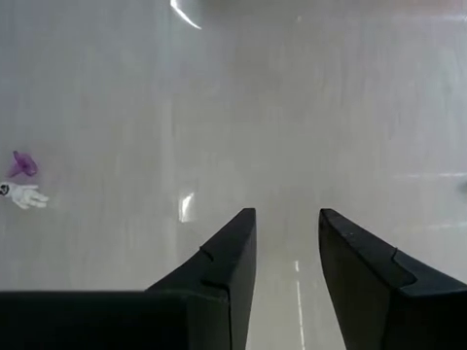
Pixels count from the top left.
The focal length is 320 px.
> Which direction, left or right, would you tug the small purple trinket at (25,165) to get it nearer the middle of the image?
right
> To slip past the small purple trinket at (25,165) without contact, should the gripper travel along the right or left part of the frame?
right
